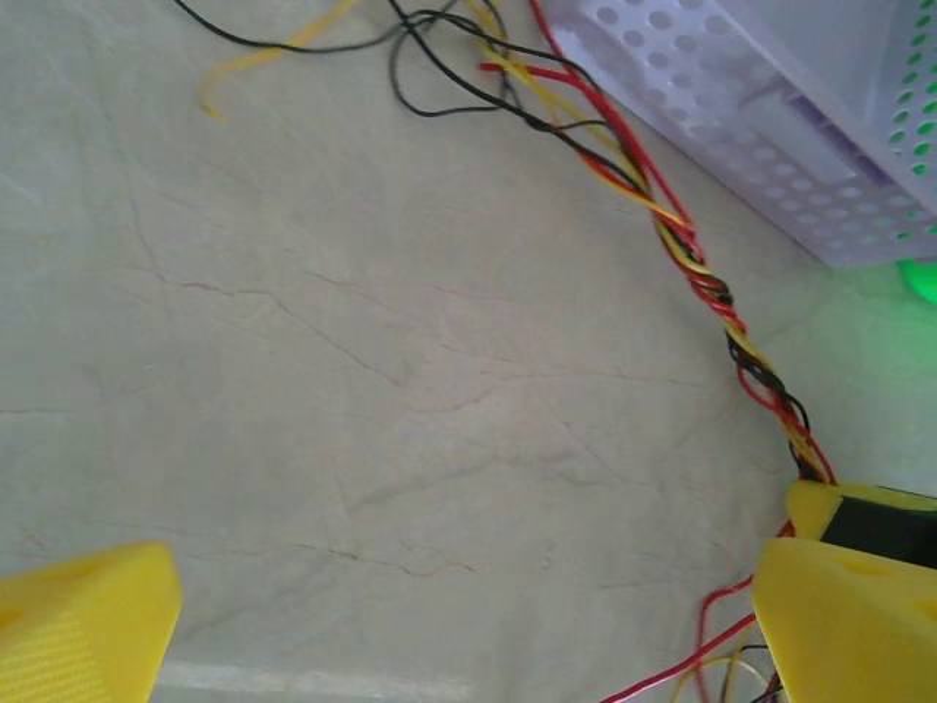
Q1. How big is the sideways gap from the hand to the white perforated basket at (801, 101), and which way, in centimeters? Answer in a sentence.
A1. The lateral move that lines the hand up with the white perforated basket at (801, 101) is 13.6 centimeters right.

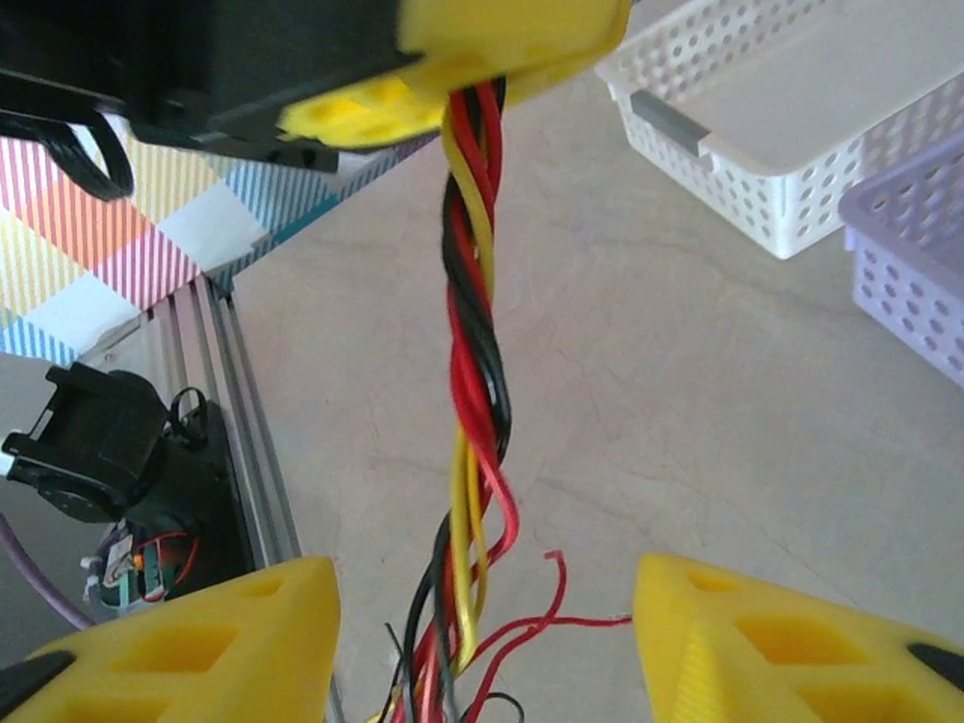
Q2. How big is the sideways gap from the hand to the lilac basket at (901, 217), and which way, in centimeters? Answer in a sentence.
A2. The lateral move that lines the hand up with the lilac basket at (901, 217) is 22.8 centimeters right.

